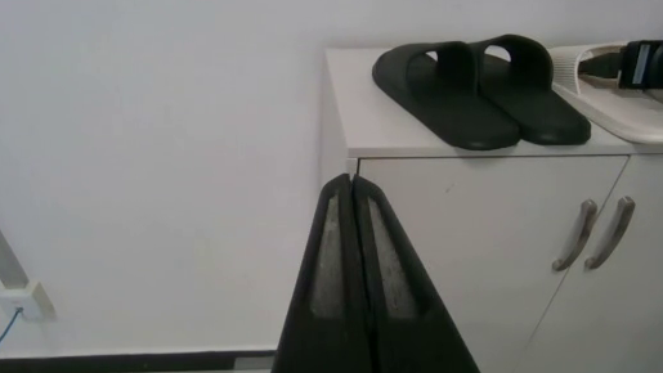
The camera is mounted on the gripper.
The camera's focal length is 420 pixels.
Point (139,360) appears at a camera distance of 29 in.
The distance from the camera to point (600,10) is 20 in.
The depth at point (501,215) is 13 in.
Comparing how far point (631,323) and point (478,75) are from the camera, the nearer is point (478,75).
Point (541,34) appears at a camera distance of 20 in.
From the lens, point (207,52) is about 18 in away.
